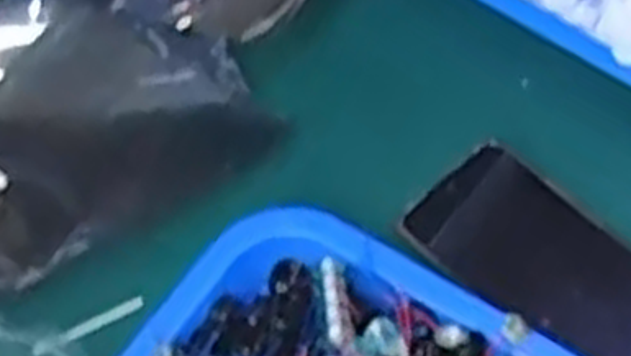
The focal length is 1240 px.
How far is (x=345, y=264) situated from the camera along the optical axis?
61.5 centimetres

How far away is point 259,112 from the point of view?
689 mm

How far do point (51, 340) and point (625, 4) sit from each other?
1.146ft

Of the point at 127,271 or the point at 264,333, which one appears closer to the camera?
the point at 264,333

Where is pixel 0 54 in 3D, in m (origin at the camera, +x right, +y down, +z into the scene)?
(-0.175, -0.069, 0.714)

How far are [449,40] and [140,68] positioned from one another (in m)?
0.17

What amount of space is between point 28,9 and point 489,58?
0.26 meters

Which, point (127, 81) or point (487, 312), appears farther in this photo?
point (127, 81)

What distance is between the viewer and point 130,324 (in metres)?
0.64

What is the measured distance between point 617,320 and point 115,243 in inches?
10.28

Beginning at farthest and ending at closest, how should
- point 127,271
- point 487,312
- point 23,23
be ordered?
point 23,23, point 127,271, point 487,312

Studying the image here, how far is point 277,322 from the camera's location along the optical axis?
0.60 meters

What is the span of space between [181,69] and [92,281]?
5.14 inches

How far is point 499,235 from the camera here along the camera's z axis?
2.133 ft

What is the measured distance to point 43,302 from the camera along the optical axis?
2.076 feet

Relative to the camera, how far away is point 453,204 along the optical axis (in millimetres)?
661

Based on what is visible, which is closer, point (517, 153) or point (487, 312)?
point (487, 312)

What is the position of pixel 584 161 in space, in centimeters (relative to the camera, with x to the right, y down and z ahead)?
(14.1, -0.9, 64.6)

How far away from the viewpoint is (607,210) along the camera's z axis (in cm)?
63.3

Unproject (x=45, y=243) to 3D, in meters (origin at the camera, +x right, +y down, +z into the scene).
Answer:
(-0.138, 0.034, 0.654)

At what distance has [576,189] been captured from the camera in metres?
0.65

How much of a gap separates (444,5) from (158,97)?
0.548 feet

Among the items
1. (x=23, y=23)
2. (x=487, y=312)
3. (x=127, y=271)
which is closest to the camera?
(x=487, y=312)
